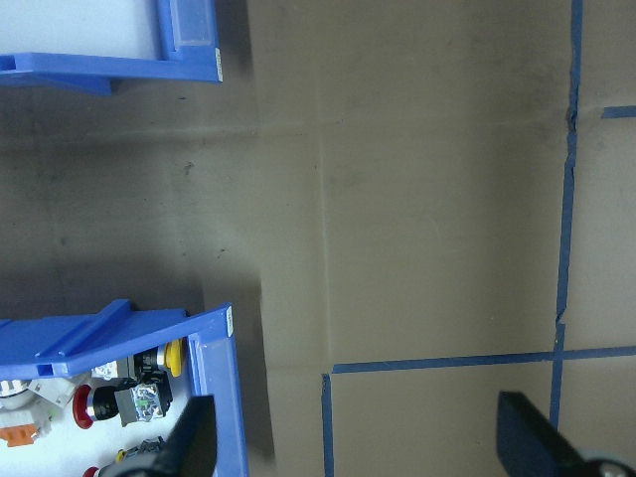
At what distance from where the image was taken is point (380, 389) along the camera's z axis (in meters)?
0.47

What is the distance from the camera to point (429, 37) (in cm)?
40.7

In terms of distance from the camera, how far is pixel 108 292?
1.461 feet

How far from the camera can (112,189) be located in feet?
1.40

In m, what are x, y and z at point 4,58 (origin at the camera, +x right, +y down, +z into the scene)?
(-0.193, -0.109, 0.278)

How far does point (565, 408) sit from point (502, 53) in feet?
1.21

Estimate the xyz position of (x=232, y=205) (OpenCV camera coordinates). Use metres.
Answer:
(-0.085, -0.031, 0.432)

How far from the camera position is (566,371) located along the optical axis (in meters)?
0.48

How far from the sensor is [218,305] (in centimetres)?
45.1

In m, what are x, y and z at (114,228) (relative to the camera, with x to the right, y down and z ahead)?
(-0.195, -0.009, 0.433)

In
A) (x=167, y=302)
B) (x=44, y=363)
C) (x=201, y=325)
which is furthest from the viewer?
(x=167, y=302)

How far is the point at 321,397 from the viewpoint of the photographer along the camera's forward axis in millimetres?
474

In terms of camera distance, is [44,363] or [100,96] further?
[100,96]

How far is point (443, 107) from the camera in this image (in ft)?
1.38

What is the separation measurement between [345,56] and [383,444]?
0.39m

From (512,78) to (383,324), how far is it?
0.856 ft

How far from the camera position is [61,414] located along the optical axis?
449 millimetres

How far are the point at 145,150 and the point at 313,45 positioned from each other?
0.587ft

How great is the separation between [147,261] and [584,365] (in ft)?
1.49

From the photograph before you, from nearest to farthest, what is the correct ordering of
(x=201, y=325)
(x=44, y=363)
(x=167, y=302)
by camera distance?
(x=44, y=363), (x=201, y=325), (x=167, y=302)

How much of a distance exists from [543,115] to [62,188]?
45.0 centimetres

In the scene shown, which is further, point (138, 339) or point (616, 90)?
point (616, 90)

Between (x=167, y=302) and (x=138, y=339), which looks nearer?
(x=138, y=339)
